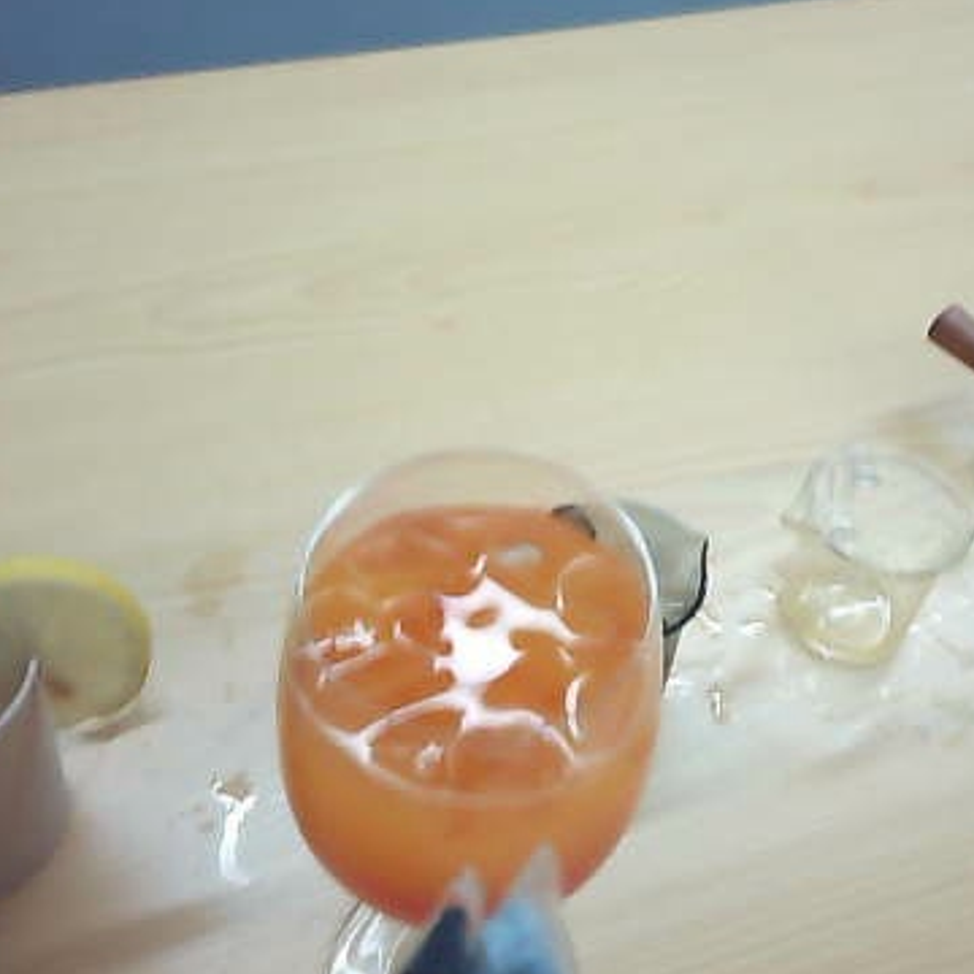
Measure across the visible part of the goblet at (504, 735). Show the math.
Actual span: about 7.2 cm
Endpoints: (282, 761), (655, 719)
Apparent span = sqrt((655 - 282)^2 + (761 - 719)^2) = 375 px
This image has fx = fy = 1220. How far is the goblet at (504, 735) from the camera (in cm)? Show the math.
Depth = focal length * actual span / apparent span = 1220 * 7.2 / 375 = 23.4 cm
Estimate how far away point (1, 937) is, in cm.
36.2
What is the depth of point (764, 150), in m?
0.68
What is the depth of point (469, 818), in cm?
21.8
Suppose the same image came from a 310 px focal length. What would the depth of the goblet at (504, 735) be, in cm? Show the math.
Depth = focal length * actual span / apparent span = 310 * 7.2 / 375 = 6.0 cm
